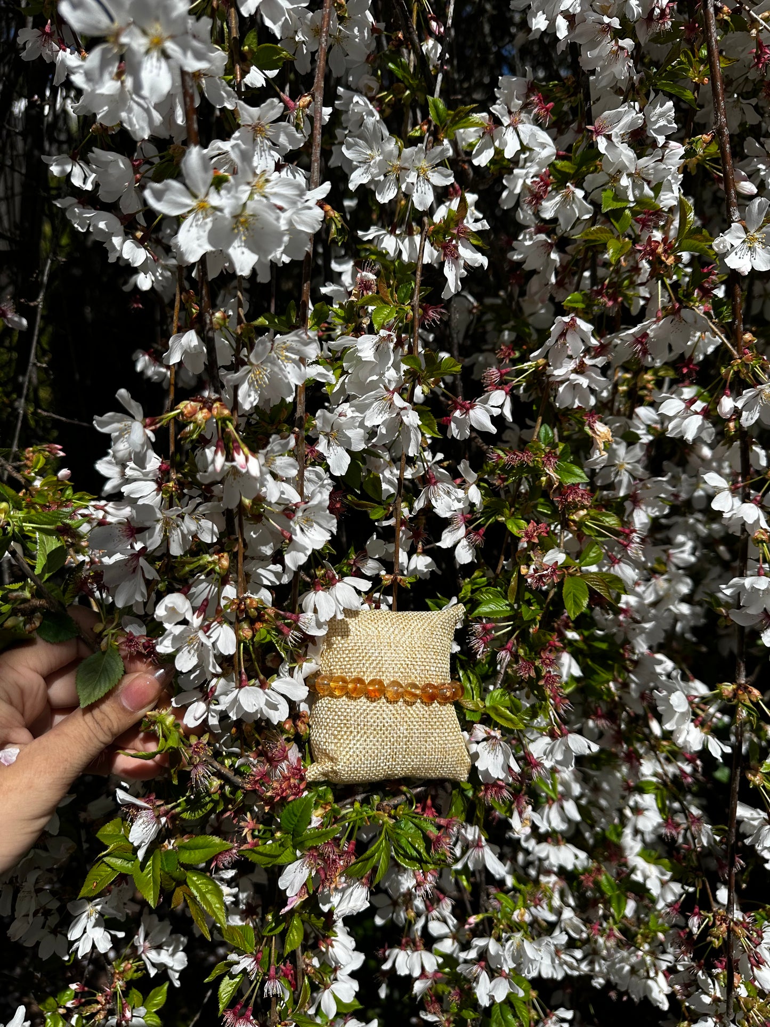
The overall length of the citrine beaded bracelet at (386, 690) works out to 0.070 m.
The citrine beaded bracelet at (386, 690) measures 0.009 m across.
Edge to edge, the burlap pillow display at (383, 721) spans 0.079 m.
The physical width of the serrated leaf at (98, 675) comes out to 0.018 m.
